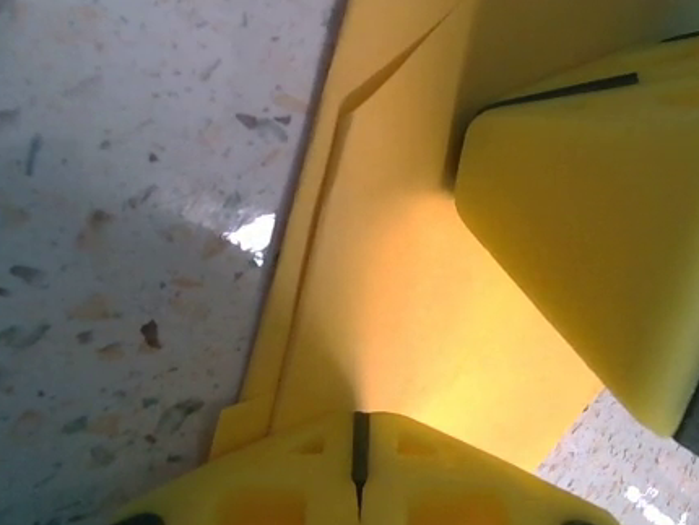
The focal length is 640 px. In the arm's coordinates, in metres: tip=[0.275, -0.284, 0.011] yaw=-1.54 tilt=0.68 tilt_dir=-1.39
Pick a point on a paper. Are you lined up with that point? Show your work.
Paper: at (394, 296)
Where the gripper would land if lowered vertically: (351, 437)
Offset right in the image ≈ 0.008 m
Offset up in the image ≈ 0.022 m
Image right, in the arm's axes = (cos(yaw), sin(yaw)) = (cos(-1.54), sin(-1.54)) = (0.031, -1.000)
Image up, in the arm's axes = (-sin(yaw), cos(yaw)) = (1.000, 0.031)
Move = offset right × image right + offset up × image up = 0.008 × (0.031, -1.000) + 0.022 × (1.000, 0.031) = (0.022, -0.007) m
Goal = tip + move = (0.275, -0.284) + (0.022, -0.007) = (0.297, -0.291) m
Distance to move = √(0.022² + (-0.007)²) = 0.023 m
Lined up (within 0.02 m)? 0.023 ≥ 0.02, so no
